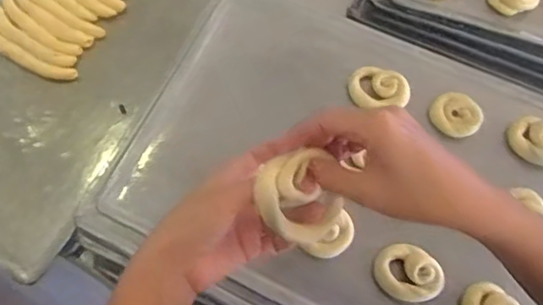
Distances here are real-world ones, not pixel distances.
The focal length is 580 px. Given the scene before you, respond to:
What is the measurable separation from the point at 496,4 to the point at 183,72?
1.214ft

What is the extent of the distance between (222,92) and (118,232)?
19.0 centimetres

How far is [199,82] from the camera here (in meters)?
0.64

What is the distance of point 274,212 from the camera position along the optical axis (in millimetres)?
420

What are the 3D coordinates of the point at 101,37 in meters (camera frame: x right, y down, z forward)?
(-0.215, -0.145, 0.702)

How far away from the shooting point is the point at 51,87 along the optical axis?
0.68 meters

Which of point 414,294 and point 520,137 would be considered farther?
point 520,137

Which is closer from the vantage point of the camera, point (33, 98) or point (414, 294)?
point (414, 294)

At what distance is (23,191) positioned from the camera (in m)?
0.61

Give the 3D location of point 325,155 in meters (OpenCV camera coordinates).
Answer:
(0.039, 0.001, 0.427)

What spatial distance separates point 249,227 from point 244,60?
26.2 centimetres

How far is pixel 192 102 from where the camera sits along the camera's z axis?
2.077 feet

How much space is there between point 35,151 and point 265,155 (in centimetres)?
29.6

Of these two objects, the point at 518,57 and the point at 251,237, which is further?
the point at 518,57

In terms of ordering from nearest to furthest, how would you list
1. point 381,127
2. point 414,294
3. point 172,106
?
1. point 381,127
2. point 414,294
3. point 172,106

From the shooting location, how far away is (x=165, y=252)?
0.41 m

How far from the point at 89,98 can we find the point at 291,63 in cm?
24.4

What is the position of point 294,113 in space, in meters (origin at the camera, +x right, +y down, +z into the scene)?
(0.025, -0.043, 0.633)

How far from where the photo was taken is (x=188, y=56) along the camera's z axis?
65.5 centimetres

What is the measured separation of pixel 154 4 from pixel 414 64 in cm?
33.3

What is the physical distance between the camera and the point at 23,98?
2.191ft

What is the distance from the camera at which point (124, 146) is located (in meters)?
0.61

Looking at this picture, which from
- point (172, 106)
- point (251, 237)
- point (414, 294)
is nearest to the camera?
point (251, 237)
